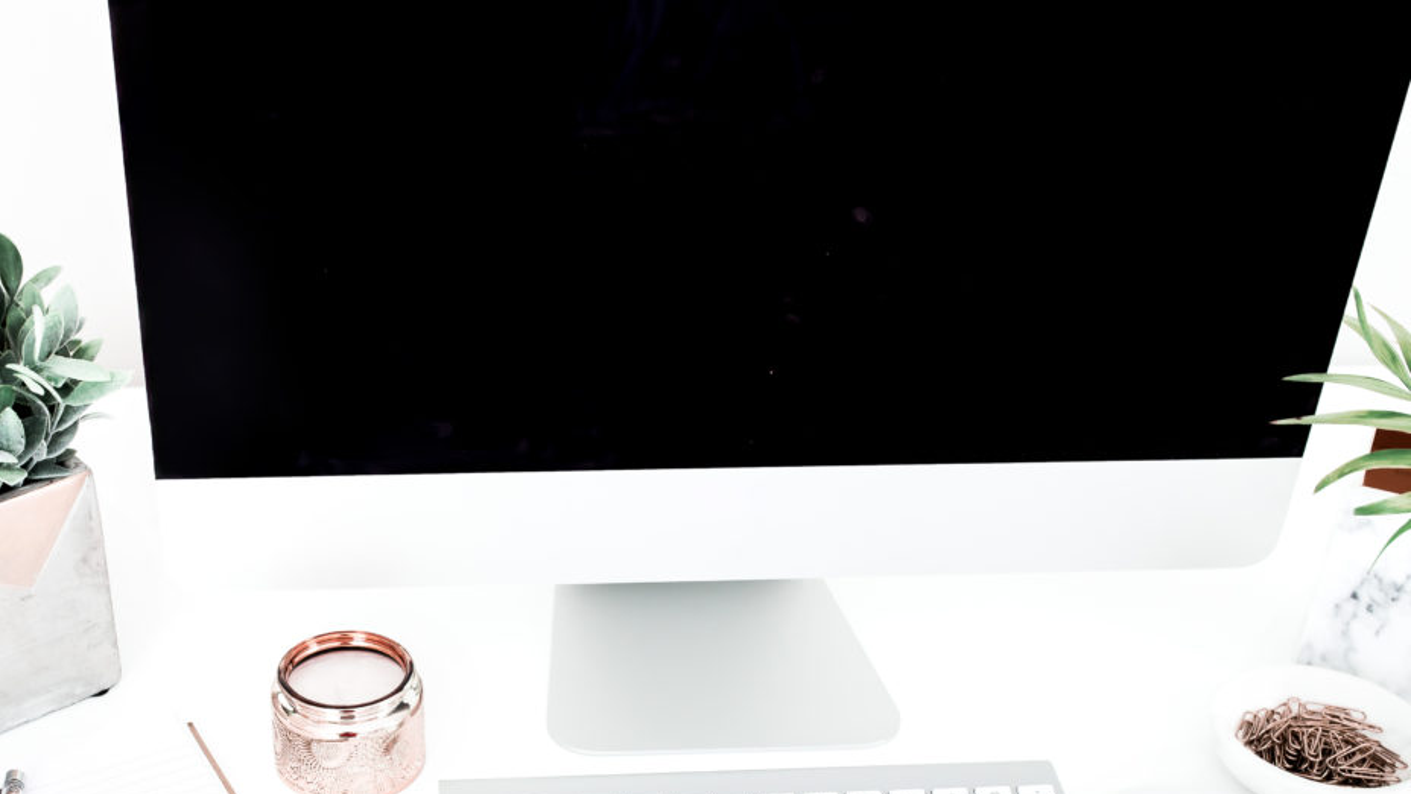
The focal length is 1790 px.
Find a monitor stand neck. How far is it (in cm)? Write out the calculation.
Pixel: (709, 668)
Opposite edges: (554, 662), (881, 680)
Size in pixels = √((881 − 554)² + (680 − 662)²) = 327 px
True size ≈ 16.7 cm
Distance from the camera = focal length × true size / size in pixels = 1790 × 16.7 / 327 = 91.4 cm
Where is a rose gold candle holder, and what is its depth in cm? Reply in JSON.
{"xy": [350, 729], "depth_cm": 79.4}
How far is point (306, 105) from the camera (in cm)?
74.2
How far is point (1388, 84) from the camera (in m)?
0.781
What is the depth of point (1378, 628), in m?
0.902
